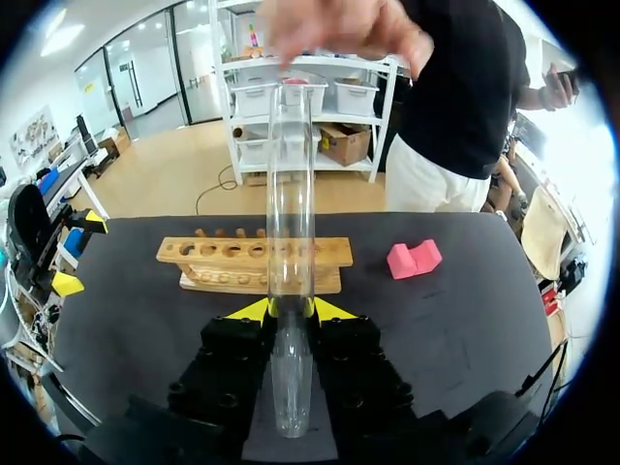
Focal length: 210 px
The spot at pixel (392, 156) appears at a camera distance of 0.48m.
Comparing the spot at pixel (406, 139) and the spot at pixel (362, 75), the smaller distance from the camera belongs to the spot at pixel (406, 139).
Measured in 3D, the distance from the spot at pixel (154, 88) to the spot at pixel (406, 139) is 4.15m.
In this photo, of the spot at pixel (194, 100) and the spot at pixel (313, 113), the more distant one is the spot at pixel (194, 100).
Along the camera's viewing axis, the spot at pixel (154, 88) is 2.40m out.
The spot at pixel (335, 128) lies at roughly 1.42m from the camera.
